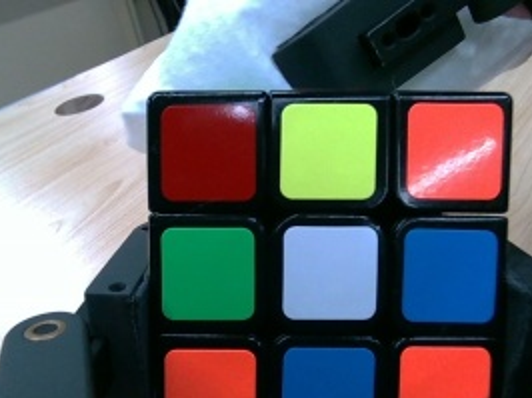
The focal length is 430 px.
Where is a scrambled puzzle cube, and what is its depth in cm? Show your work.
Position in the image: (329, 271)
Endpoints: (151, 268), (503, 268)
Span in pixels = 503 - 151 = 352 px
Actual span: about 5.9 cm
Depth = focal length * actual span / span in pixels = 430 * 5.9 / 352 = 7.2 cm
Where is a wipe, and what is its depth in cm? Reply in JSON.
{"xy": [241, 51], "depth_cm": 10.9}
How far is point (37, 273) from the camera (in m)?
0.237
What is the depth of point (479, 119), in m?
0.071
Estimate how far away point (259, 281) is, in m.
0.074
